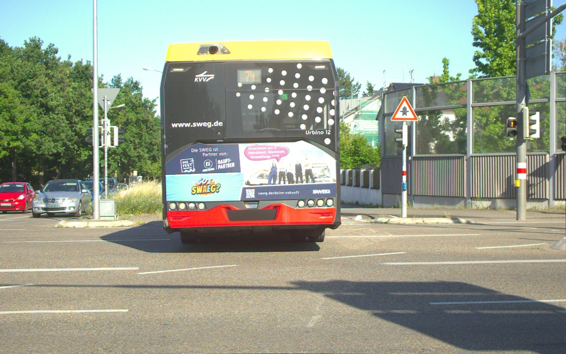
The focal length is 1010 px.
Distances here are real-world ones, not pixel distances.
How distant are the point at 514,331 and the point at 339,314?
1.67 m

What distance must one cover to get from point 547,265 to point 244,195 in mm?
4166

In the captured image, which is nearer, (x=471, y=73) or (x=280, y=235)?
(x=280, y=235)

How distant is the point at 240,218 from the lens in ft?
45.2

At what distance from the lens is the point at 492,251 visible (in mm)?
15225

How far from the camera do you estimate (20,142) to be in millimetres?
78198

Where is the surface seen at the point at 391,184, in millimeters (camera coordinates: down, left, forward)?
(532, -5366, 49061)

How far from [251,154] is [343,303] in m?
4.15

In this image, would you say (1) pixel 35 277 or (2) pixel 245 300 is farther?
(1) pixel 35 277

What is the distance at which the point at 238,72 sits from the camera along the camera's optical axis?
13.9 m

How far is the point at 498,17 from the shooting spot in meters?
42.6

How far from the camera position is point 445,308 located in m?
9.89

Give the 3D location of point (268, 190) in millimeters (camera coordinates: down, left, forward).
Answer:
(235, 182, 14002)

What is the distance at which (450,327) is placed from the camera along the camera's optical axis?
8.85 metres

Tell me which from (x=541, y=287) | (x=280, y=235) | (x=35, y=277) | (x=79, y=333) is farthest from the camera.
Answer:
(x=280, y=235)

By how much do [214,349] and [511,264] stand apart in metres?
6.48

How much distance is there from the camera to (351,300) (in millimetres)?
10371

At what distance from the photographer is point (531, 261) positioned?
13746 millimetres

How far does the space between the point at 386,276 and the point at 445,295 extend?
5.38 ft

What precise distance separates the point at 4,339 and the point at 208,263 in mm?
5412

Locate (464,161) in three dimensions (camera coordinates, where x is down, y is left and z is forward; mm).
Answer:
(-492, -7719, 42492)

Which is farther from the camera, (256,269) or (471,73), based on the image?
(471,73)

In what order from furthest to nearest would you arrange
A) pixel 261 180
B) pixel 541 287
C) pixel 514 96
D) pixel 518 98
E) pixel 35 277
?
pixel 514 96, pixel 518 98, pixel 261 180, pixel 35 277, pixel 541 287
